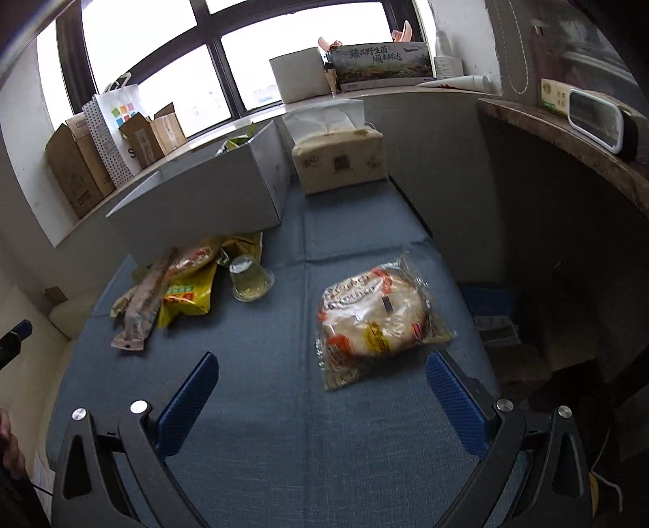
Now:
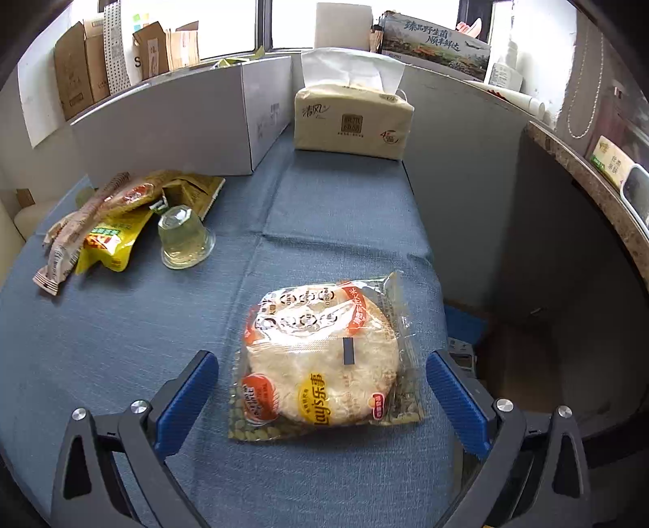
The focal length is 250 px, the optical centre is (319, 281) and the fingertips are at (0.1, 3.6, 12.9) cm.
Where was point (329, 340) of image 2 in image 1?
[374, 302]
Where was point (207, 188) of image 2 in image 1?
[253, 241]
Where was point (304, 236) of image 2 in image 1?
[337, 253]
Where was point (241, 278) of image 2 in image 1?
[303, 291]
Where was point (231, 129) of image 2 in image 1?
[254, 194]
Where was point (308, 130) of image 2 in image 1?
[311, 178]
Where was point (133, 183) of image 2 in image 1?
[189, 251]
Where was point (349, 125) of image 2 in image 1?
[339, 165]
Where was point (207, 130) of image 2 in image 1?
[236, 199]
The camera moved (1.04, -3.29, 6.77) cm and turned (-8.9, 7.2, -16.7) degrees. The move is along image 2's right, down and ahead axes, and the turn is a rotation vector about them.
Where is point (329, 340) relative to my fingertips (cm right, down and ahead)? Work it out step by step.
Same point in image 1: (374, 302)
Lens distortion: small
Corrected for the turn = (374, 302) rotated by (8.9, -7.2, 16.7) degrees = (339, 274)
Parallax in y = 274 - 340 = -66 px
Pixels from centre = 274 - 281 = -7 px
Depth = (focal length * move down - pixels from centre * move ahead) / parallax = (250 * (-3.29) - (-7) * 6.77) / (-66) = (-822.5 - (-47.39)) / (-66) = -775.11 / (-66) = 11.7 cm
Right of the camera = (x - centre x) * depth / focal length = (329 - 319) * 11.7 / 250 = 0.5 cm
Down from the camera = (y - centre y) * depth / focal length = (340 - 281) * 11.7 / 250 = 2.8 cm
From the fingertips = (right, down, depth) - fingertips = (0.5, 2.8, 11.7) - (0.1, 3.6, 12.9) = (0.4, -0.8, -1.2) cm
Would the fingertips close on that exact spot? maybe
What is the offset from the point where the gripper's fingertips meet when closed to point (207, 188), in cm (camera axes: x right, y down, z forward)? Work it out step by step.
Same point in image 1: (253, 241)
Lens distortion: too large to triangulate
Estimated depth ~ 19.2 cm
Right of the camera ~ -9.8 cm
Down from the camera ~ -8.1 cm
From the fingertips = (right, down, depth) - fingertips = (-9.8, -8.1, 19.2) - (0.1, 3.6, 12.9) = (-9.9, -11.7, 6.3) cm
Would the fingertips close on that exact spot? no
